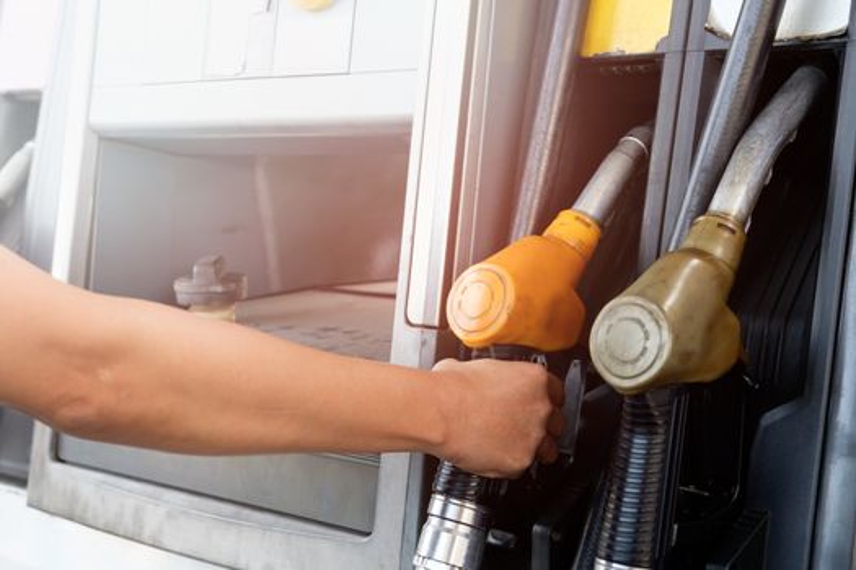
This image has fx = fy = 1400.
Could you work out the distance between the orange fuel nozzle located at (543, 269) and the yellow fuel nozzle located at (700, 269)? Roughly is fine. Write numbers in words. fourteen centimetres
